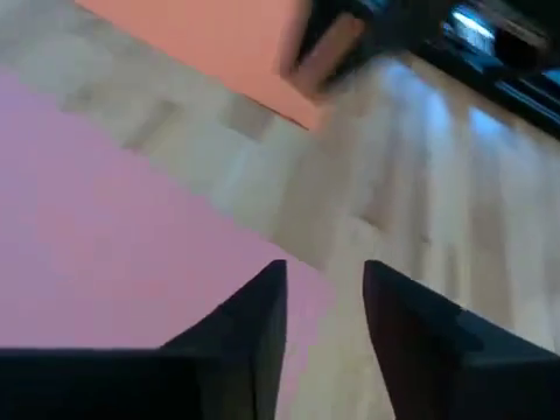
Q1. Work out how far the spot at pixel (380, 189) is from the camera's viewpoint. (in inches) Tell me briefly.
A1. The spot at pixel (380, 189) has a depth from the camera of 13.7 in.

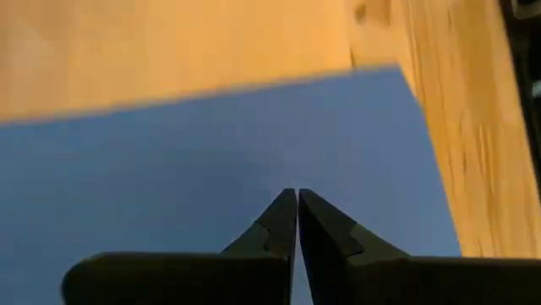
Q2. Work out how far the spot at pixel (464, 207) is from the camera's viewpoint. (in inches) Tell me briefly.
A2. The spot at pixel (464, 207) has a depth from the camera of 6.4 in.

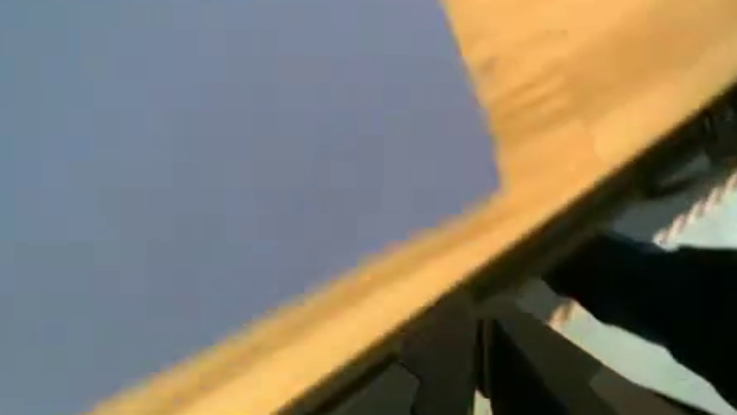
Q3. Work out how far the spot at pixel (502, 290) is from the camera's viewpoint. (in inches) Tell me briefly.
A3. The spot at pixel (502, 290) has a depth from the camera of 8.8 in.

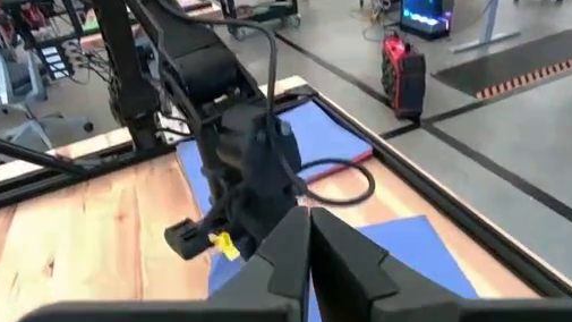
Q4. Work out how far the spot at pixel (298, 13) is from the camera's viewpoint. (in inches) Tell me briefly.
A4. The spot at pixel (298, 13) has a depth from the camera of 195.3 in.

